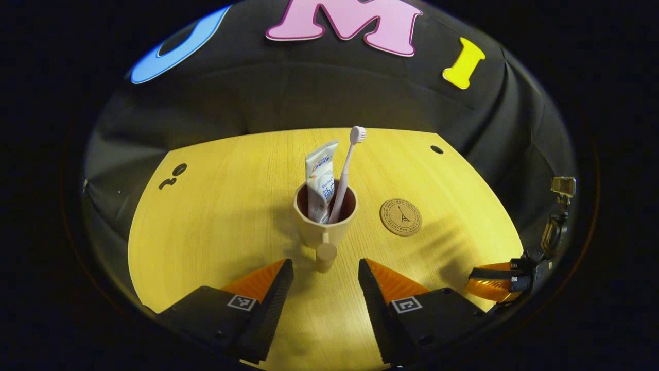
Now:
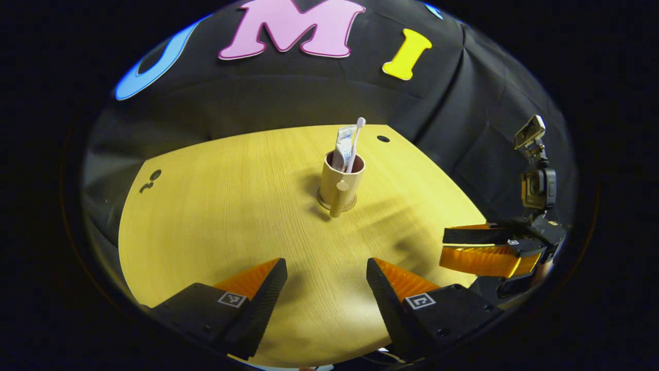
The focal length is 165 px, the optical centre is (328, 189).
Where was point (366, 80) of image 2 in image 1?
[425, 84]
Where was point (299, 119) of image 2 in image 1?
[352, 119]
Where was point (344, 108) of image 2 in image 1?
[399, 112]
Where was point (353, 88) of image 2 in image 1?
[413, 91]
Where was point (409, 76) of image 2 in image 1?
[466, 85]
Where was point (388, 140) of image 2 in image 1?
[441, 151]
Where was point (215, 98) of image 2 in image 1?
[258, 85]
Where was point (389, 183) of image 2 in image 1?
[447, 202]
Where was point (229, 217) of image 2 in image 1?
[270, 232]
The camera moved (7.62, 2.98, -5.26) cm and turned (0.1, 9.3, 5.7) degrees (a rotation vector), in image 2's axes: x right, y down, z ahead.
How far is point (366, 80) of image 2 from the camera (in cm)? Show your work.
Match in image 1: (425, 84)
Lens distortion: too large to triangulate
Estimated depth ≈ 43.4 cm
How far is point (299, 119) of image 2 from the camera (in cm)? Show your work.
Match in image 1: (352, 119)
Lens distortion: too large to triangulate
Estimated depth ≈ 53.0 cm
